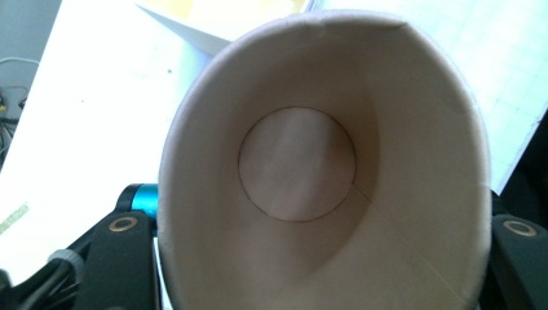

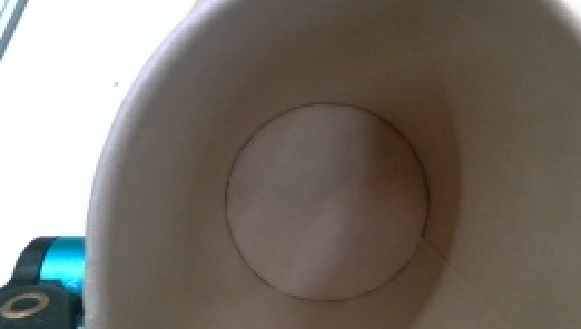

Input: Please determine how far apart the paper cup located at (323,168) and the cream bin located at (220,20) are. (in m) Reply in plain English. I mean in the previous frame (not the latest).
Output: The distance separating the paper cup located at (323,168) and the cream bin located at (220,20) is roughly 0.279 m.
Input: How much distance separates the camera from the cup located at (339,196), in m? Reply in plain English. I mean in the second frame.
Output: The camera is separated from the cup located at (339,196) by 0.128 m.
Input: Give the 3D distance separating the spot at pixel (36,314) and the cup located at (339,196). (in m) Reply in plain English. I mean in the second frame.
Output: Measured in 3D, the distance from the spot at pixel (36,314) to the cup located at (339,196) is 0.080 m.
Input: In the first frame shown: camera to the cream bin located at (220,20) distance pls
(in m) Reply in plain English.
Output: Measured from the camera, the cream bin located at (220,20) is 0.331 m away.
